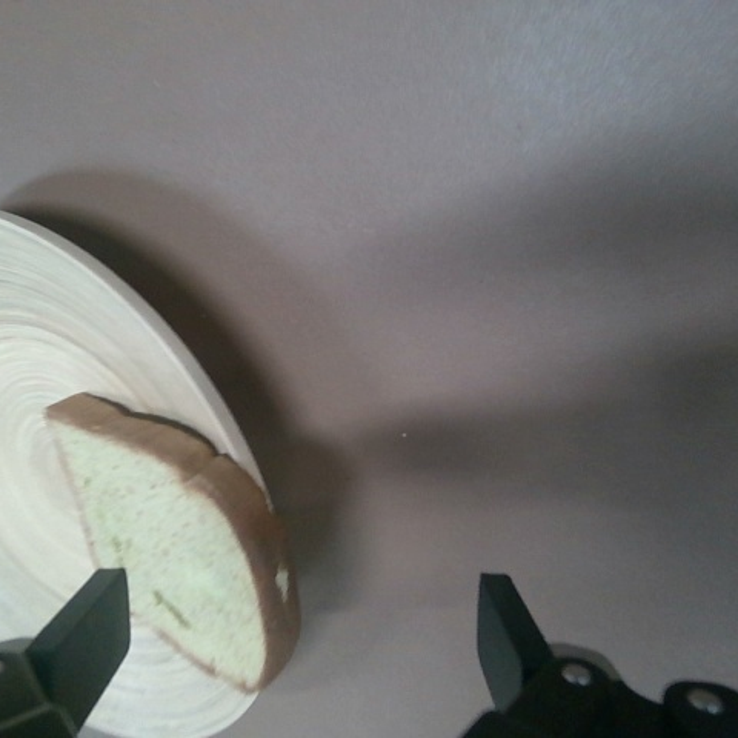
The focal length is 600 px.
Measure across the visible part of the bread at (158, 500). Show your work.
Physical span: about 15.9 cm
Edge pixels: (78, 394), (284, 665)
Span in the image = sqrt((284 - 78)^2 + (665 - 394)^2) = 340 px
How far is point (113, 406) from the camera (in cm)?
28.1
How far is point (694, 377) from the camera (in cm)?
19.0
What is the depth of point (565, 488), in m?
0.222
